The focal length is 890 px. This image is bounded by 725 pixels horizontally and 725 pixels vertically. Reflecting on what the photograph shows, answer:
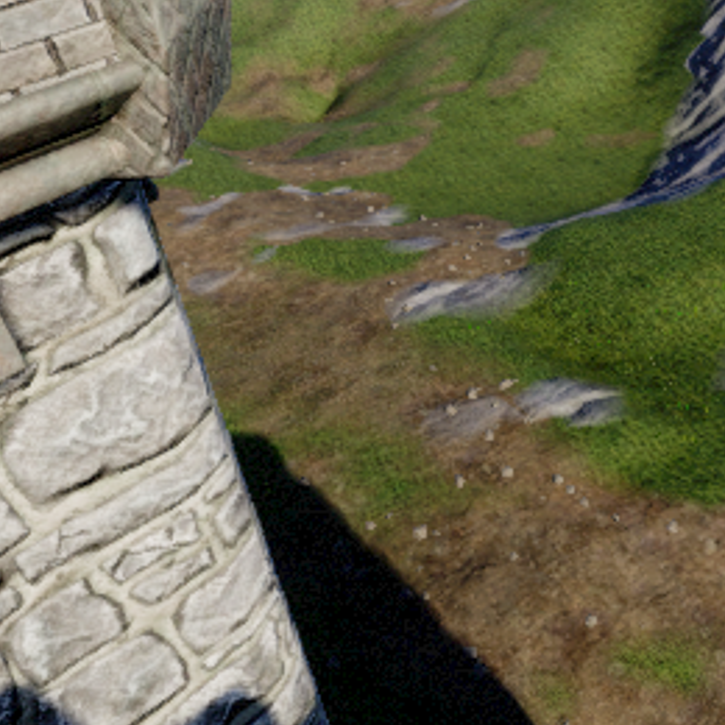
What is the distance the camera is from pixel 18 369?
4.46 meters

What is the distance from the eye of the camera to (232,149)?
1852 inches

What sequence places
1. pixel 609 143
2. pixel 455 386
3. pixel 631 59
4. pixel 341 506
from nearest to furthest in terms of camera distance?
pixel 341 506 → pixel 455 386 → pixel 609 143 → pixel 631 59

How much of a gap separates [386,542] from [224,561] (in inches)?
571

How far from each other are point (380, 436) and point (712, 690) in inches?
379

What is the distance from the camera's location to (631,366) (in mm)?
23985

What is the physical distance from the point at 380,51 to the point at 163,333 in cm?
5274

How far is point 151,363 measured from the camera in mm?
5132

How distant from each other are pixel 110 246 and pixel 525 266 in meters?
25.1

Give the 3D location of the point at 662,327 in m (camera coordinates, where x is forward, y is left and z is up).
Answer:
(24.34, -8.33, 0.98)

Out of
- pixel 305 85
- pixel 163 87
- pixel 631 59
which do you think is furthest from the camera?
pixel 305 85

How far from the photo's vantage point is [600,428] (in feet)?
69.8

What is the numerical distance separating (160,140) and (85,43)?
519 mm

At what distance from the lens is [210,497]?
19.4 feet

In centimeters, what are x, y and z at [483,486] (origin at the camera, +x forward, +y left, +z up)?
(2086, -279, -260)

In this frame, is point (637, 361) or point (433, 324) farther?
point (433, 324)

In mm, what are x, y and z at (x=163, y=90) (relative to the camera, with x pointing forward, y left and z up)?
(3700, 827, 1141)

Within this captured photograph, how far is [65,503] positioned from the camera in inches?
207

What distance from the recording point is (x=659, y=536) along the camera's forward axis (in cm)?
1851

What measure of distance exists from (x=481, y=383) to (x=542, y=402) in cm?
190

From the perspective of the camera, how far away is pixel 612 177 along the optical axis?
36.3m

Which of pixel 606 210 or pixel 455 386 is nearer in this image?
pixel 455 386

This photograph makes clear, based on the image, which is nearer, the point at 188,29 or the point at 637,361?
the point at 188,29
